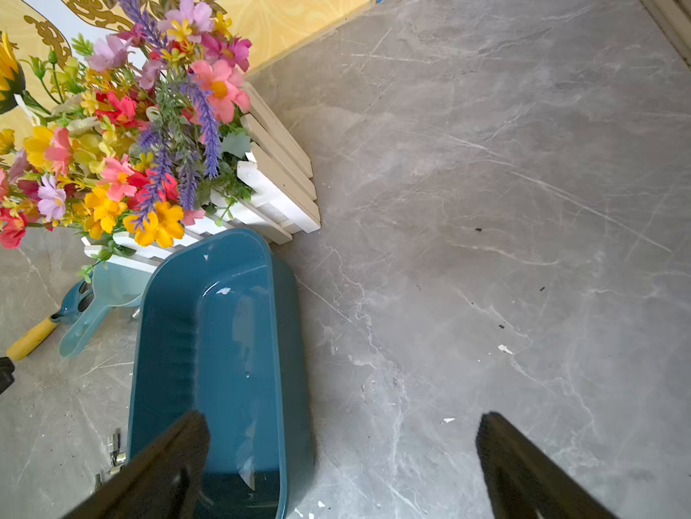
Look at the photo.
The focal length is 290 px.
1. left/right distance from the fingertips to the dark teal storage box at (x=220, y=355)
Left: 13.5 centimetres.
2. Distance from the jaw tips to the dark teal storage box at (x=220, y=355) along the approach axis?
Approx. 18.6 centimetres.
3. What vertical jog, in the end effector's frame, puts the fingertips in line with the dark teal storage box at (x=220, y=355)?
Down: 14.9 centimetres.
